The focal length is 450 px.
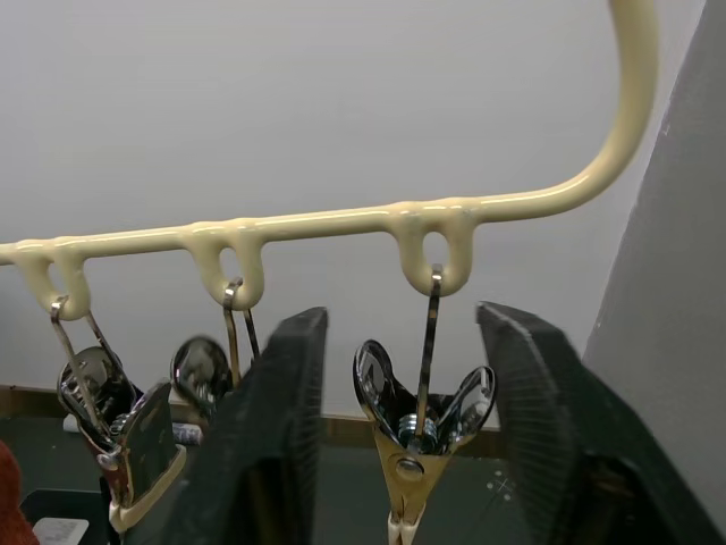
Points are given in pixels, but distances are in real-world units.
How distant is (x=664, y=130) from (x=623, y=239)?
0.667ft

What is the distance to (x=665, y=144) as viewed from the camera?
720 mm

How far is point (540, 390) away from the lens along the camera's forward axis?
7.2 centimetres

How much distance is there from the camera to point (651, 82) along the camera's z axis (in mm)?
88

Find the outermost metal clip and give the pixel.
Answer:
[420,426]

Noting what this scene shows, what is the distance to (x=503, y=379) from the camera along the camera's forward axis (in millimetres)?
91

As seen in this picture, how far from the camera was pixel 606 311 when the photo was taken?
88.6 cm

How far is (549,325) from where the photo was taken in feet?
0.28

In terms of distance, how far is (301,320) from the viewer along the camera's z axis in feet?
0.29

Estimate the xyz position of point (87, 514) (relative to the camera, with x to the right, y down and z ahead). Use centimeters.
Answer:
(-51.3, 46.0, 82.3)

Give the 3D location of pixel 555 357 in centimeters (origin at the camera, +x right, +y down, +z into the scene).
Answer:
(3.3, 1.5, 7.5)

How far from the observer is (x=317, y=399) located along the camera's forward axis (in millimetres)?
83
